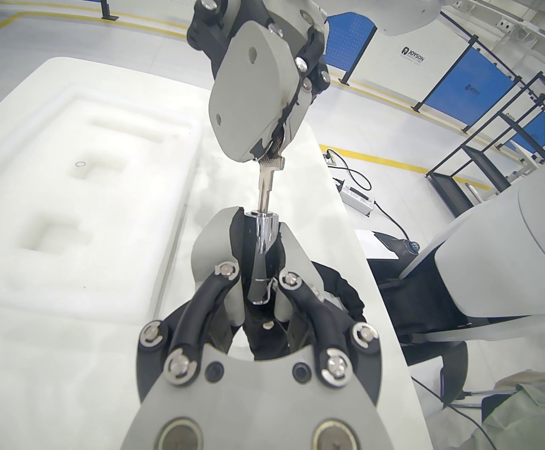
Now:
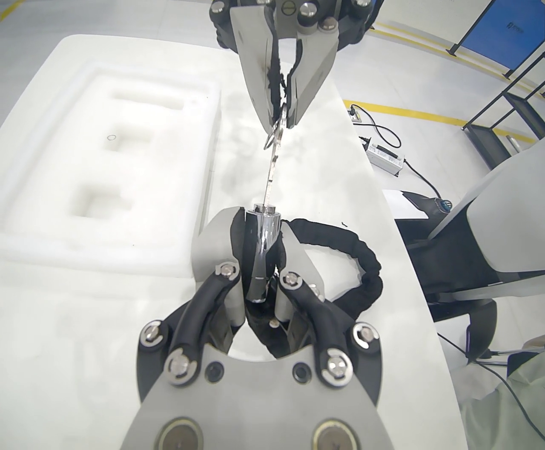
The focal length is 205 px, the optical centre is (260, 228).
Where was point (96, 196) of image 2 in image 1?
[51, 226]
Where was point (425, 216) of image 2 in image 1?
[396, 257]
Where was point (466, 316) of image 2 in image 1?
[439, 358]
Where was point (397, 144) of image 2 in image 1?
[368, 187]
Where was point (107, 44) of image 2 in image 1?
[95, 70]
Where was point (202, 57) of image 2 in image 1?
[189, 95]
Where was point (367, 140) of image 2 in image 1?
[341, 182]
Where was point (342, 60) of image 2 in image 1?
[318, 110]
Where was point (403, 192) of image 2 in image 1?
[375, 233]
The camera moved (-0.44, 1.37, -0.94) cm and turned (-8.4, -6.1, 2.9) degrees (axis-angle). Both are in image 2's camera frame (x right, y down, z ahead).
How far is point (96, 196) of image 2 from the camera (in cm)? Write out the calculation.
Same point in image 1: (51, 226)
Lens distortion: too large to triangulate
Depth by eye ~ 21.4 cm
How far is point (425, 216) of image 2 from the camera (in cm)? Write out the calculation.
Same point in image 1: (396, 257)
Lens distortion: too large to triangulate
Depth by eye ~ 66.5 cm
